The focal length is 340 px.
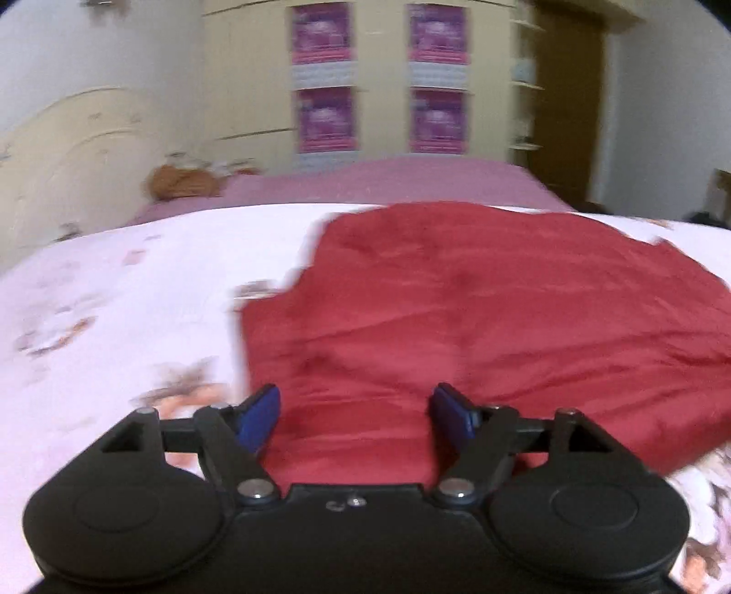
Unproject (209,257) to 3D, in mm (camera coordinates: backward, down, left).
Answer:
(-366, -59, 171)

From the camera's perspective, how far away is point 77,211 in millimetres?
863

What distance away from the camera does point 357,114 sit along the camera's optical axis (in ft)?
6.472

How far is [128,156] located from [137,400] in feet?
4.609

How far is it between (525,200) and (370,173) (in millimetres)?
723

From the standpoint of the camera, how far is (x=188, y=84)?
149.9cm

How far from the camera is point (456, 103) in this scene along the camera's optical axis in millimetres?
1915

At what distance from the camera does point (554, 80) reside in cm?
203.9

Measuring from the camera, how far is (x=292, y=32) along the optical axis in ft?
5.240

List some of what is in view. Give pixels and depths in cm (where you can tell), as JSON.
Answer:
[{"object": "large dark red garment", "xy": [480, 320]}, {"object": "white floral bedsheet", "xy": [114, 297], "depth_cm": 32.2}, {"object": "brown wooden door", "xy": [567, 105], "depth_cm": 217.2}, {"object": "cream wardrobe", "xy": [379, 82], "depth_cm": 184.2}, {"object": "pink bedspread", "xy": [389, 183], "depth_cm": 142.3}]

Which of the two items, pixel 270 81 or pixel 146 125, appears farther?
pixel 270 81

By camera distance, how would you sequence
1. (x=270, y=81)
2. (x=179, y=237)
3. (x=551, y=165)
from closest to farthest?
(x=179, y=237) → (x=270, y=81) → (x=551, y=165)

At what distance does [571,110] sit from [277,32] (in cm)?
244.9

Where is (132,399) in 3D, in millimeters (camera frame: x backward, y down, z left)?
(-210, 67, 169)

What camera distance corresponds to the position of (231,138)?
201.6 cm

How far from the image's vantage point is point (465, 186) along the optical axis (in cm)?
139.4

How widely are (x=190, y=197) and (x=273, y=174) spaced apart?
3.076 feet

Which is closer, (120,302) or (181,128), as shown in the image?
(120,302)
